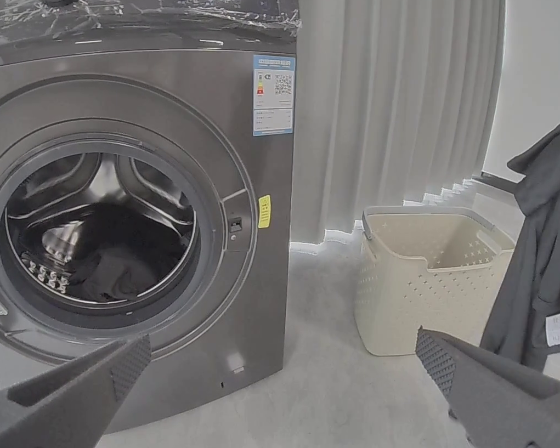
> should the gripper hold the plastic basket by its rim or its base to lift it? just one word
rim
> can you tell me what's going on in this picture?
a dark front-loading washing machine stands open with some black fabric inside its drum. to the right there's a cream plastic basket on a gray floor, with a gray curtain behind it and a dark garment at the edge. two gripper fingers reach in from the bottom of the view.
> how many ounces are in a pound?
16 ounces
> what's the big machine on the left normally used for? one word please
washing
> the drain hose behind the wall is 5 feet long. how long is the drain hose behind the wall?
5 feet
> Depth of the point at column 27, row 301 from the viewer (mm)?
316
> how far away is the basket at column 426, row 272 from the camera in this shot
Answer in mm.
581
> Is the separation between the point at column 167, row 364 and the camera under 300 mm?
Nope.
